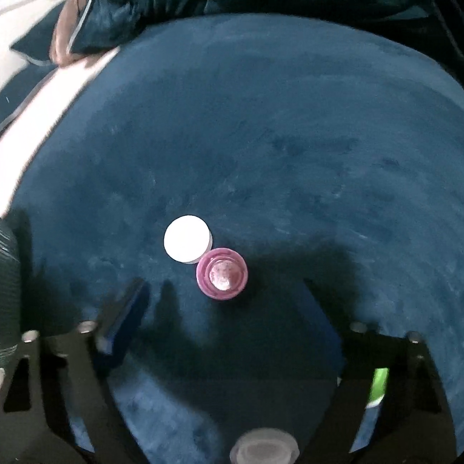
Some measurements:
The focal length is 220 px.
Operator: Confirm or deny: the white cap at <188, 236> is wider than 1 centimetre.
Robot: Yes
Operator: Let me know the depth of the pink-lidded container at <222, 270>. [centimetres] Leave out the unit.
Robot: 12.9
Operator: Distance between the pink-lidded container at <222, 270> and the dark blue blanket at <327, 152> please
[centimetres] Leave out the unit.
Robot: 11.5
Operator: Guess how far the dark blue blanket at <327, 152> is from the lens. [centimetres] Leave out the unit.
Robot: 14.5
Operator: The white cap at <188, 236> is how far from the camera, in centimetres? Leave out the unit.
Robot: 13.8
